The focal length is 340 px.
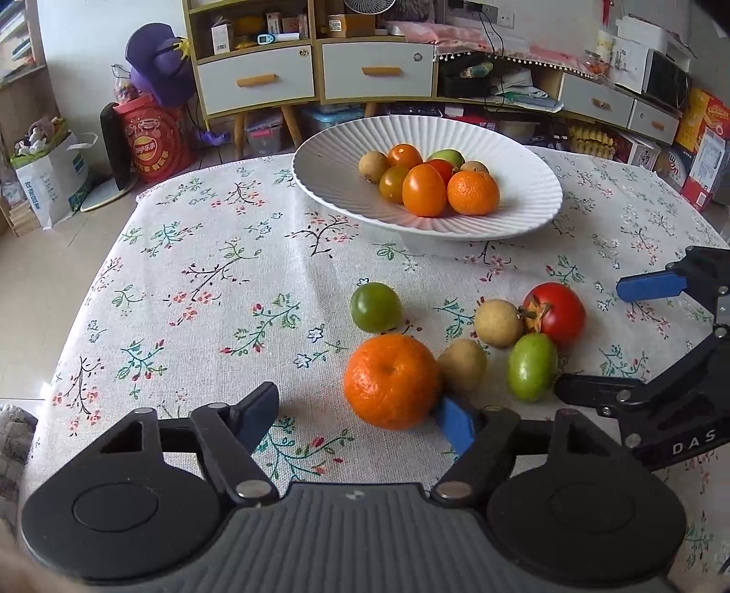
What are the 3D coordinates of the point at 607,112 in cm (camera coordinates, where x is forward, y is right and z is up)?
(95.4, 108.1, 85.1)

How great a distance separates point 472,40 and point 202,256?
1137 mm

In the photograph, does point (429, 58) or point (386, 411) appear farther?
point (429, 58)

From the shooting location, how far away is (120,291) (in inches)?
8.31

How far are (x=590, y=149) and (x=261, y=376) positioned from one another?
64.69 inches

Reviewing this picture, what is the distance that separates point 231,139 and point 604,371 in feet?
4.007

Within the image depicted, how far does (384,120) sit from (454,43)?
0.879m

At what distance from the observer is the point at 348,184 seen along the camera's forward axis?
0.242m

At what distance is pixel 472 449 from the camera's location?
0.076 m

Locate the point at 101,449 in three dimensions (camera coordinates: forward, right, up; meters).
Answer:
(0.065, -0.066, -0.036)

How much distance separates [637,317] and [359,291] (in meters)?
0.200

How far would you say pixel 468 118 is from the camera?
1.017 m

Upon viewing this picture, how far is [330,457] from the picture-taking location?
0.457ft

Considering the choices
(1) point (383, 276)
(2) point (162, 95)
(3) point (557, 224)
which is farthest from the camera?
(2) point (162, 95)

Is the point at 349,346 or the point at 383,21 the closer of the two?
the point at 349,346

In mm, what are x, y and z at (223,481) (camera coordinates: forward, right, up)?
(63, -28, -36)

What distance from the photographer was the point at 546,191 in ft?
0.696

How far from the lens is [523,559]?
0.126 ft

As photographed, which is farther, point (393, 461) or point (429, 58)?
point (429, 58)

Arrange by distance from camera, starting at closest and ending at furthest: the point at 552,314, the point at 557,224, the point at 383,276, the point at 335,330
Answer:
the point at 552,314
the point at 335,330
the point at 383,276
the point at 557,224

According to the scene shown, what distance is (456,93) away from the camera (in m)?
0.930

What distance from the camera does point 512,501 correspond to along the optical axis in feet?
0.171

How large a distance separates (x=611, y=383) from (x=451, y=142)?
0.841ft
